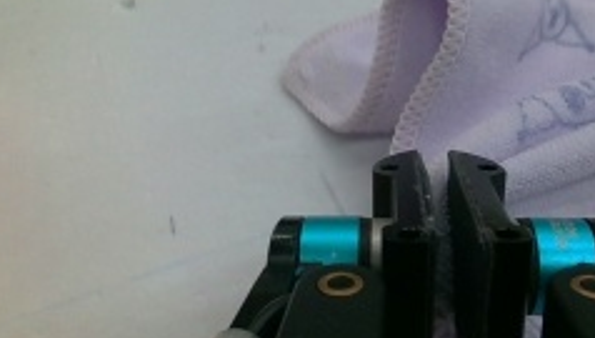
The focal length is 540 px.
line length the surface at x=176, y=8 to the surface at x=388, y=98:
4 inches
camera-to-surface at x=586, y=166 distance:
4 inches
the surface at x=148, y=331 vs the surface at x=293, y=56 farther:
The surface at x=293, y=56
the surface at x=388, y=98 depth estimate:
5 inches
distance the surface at x=351, y=146 to the surface at x=148, y=331:
3 inches
depth order the surface at x=351, y=146 vs the surface at x=176, y=8 - farther:
The surface at x=176, y=8
